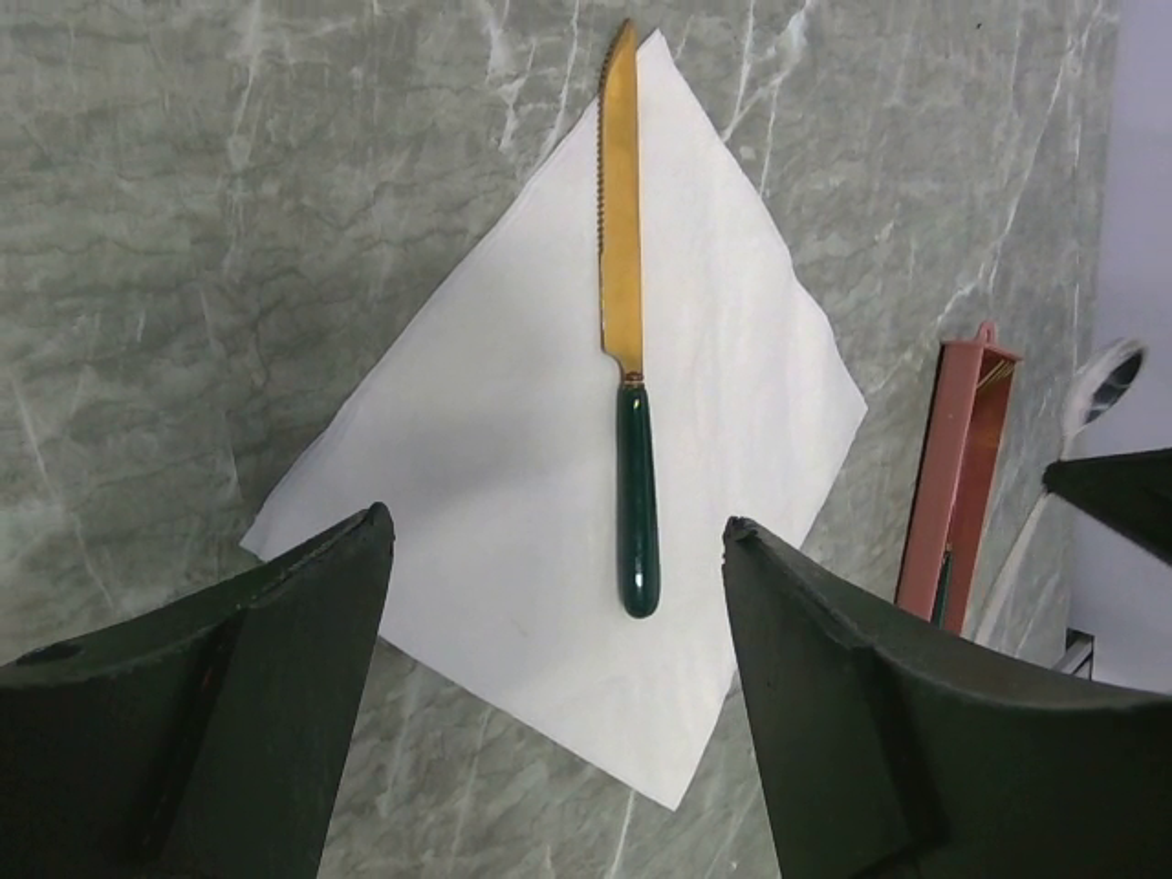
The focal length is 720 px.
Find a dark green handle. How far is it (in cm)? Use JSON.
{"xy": [636, 462], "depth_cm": 24.6}
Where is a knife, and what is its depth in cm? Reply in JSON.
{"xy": [619, 266], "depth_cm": 23.5}
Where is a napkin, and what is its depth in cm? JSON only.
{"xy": [478, 429], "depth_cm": 21.4}
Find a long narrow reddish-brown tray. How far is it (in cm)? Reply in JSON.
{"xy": [971, 401], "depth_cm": 37.3}
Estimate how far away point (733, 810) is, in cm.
32.6
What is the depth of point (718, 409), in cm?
27.9
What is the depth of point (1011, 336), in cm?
44.4
